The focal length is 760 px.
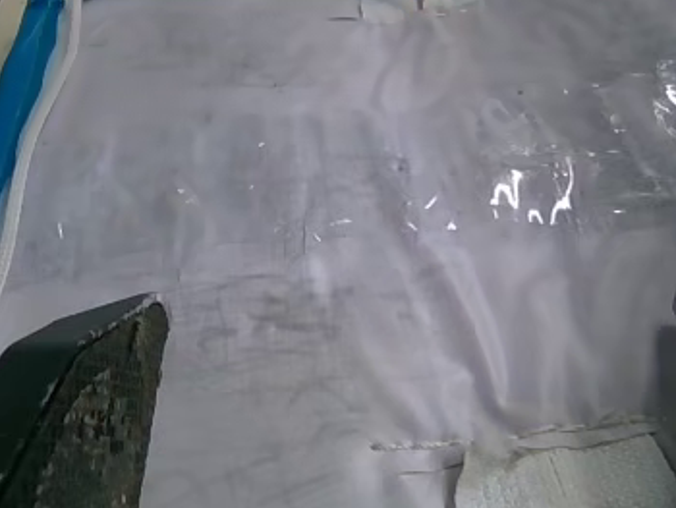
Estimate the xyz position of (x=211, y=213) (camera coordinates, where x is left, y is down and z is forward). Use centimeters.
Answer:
(2.2, -0.7, 13.1)

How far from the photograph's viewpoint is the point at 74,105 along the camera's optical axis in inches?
6.18

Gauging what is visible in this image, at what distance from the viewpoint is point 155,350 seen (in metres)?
0.094

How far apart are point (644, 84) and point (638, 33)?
0.018 meters

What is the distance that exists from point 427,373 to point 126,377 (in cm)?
4.3

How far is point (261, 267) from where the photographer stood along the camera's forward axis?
122 millimetres

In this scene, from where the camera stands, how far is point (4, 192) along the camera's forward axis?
136mm

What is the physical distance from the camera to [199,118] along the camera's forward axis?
0.151 m

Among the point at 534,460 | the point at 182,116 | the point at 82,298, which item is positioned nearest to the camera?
the point at 534,460

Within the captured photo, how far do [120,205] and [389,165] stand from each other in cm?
4.8

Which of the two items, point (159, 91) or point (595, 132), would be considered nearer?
point (595, 132)

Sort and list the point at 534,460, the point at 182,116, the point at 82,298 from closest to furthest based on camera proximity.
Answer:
the point at 534,460 < the point at 82,298 < the point at 182,116

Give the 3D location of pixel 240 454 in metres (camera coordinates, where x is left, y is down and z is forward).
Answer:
(0.013, 0.026, 0.101)

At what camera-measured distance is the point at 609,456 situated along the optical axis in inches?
3.76

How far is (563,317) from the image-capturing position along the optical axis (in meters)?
0.110

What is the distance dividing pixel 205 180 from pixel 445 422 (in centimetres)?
6.3

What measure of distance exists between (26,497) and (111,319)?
0.086 feet

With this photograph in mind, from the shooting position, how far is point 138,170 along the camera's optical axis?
14.1cm

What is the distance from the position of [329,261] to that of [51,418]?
6.1 centimetres

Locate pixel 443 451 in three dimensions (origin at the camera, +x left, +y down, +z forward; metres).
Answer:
(-0.014, 0.025, 0.099)

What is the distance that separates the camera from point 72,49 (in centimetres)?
16.6

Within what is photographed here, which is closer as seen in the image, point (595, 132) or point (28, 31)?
point (595, 132)
